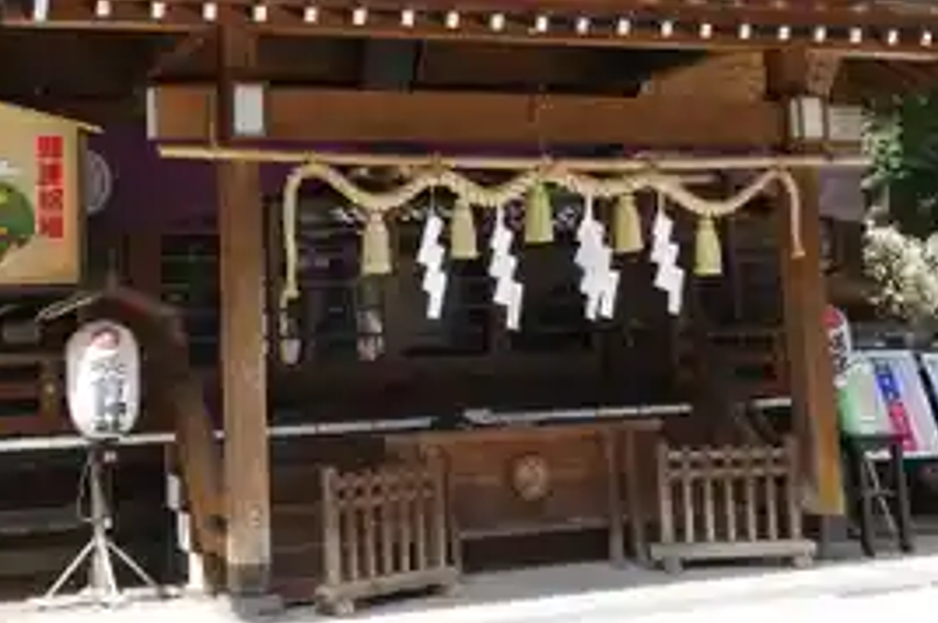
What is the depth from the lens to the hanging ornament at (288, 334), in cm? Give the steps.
Opposite edges: (289, 305), (289, 365)
Actual size across the line of sight ≈ 38.0 cm
Size in pixels = 365 - 305 = 60 px
Focal length ≈ 1480 px
Depth = focal length · actual size / size in pixels = 1480 · 38.0 / 60 = 937.3 cm
